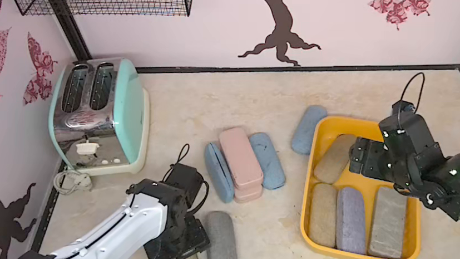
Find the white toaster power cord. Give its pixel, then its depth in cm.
(66, 182), 99.0 cm
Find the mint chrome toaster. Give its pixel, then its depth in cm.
(98, 110), 89.6 cm
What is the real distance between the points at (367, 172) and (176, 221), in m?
0.340
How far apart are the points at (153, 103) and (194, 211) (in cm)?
48.4
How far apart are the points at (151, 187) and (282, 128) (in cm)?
50.7
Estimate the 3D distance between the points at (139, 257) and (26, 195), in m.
0.320
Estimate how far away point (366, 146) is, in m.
0.730
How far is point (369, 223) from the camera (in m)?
0.916
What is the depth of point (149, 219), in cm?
57.9
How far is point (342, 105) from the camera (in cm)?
115.1
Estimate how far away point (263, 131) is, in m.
1.095
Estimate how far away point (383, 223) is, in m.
0.884
